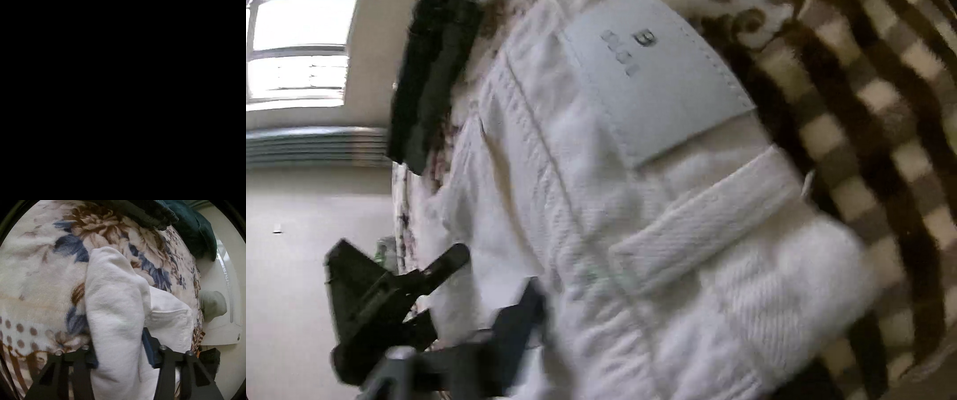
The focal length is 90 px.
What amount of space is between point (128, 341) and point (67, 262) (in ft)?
0.39

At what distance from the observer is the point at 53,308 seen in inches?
3.25

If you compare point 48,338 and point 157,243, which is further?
point 157,243

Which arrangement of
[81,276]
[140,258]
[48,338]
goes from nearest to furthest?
1. [48,338]
2. [81,276]
3. [140,258]

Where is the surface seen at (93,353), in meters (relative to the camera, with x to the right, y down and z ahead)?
(-0.029, 0.047, 0.079)

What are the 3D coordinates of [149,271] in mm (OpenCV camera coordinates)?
(51, -67, 178)

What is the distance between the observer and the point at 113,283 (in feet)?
0.32

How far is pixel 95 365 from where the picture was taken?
0.07 metres

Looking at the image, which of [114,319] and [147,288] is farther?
[147,288]

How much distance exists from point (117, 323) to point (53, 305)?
7.4 centimetres

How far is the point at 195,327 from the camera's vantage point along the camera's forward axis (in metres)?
0.35

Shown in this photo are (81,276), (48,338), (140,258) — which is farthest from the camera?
(140,258)

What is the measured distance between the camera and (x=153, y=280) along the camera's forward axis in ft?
0.60

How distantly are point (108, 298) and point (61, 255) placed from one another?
8.7cm

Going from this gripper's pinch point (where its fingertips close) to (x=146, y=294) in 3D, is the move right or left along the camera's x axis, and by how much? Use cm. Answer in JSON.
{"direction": "right", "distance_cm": 3.3}

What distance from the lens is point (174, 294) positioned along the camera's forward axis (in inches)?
9.18

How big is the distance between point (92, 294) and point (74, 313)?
0.03 meters

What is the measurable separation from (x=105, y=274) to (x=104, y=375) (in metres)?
0.11

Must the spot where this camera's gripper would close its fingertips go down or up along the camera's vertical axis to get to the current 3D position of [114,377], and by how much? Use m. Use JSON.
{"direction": "down", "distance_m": 0.041}

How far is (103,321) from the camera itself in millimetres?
90

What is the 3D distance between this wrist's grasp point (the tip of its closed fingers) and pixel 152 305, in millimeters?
53

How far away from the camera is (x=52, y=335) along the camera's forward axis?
7.9cm

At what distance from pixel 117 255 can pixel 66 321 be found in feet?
0.33

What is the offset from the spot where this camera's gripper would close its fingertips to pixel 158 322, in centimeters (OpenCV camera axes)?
(5.5, -0.6, 0.9)

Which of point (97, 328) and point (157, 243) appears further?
point (157, 243)

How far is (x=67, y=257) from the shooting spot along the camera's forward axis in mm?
95

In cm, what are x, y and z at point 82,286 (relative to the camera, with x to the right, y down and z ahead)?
(-4.9, -2.1, 10.4)
